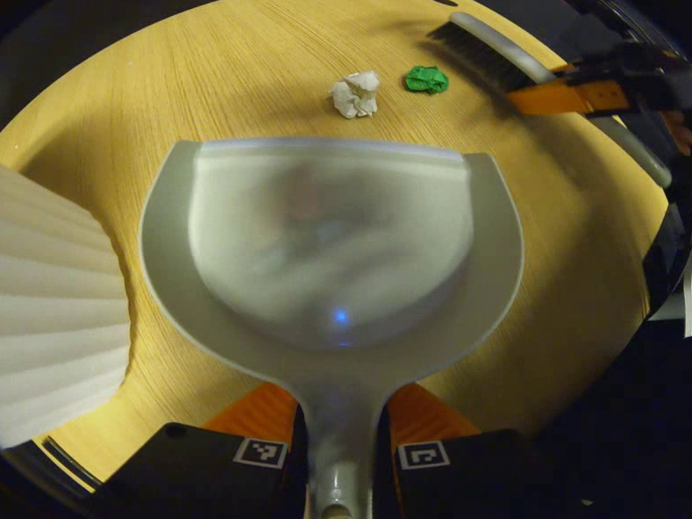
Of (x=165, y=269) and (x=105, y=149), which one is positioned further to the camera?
(x=105, y=149)

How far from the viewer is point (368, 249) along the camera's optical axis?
0.172 m

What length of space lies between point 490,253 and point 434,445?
4.97 inches

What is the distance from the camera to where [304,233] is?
6.73 inches

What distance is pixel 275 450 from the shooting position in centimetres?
6.6

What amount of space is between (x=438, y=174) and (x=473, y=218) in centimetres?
4.1

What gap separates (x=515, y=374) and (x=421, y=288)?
15.6 centimetres

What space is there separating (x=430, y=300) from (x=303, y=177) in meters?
0.116

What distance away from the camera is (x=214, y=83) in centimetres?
21.0

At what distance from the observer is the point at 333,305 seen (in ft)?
0.530

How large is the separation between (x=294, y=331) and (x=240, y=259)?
5.8 cm

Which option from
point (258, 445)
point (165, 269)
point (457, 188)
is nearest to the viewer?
point (258, 445)

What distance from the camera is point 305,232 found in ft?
0.561

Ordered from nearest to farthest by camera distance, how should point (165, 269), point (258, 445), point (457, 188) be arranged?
point (258, 445) → point (165, 269) → point (457, 188)

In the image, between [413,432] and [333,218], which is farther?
[333,218]

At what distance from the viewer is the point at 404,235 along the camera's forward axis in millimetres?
174

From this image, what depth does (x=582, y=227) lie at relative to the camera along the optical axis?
0.716 ft

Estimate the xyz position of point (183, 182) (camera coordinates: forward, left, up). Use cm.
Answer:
(15.3, 10.3, 5.5)

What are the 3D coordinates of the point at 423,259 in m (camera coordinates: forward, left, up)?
(0.172, -0.048, 0.000)

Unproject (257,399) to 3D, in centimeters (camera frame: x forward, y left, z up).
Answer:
(10.1, 3.6, -6.7)

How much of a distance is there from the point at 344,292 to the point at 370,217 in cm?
5.5

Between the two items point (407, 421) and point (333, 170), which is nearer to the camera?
point (407, 421)

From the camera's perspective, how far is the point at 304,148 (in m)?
0.168
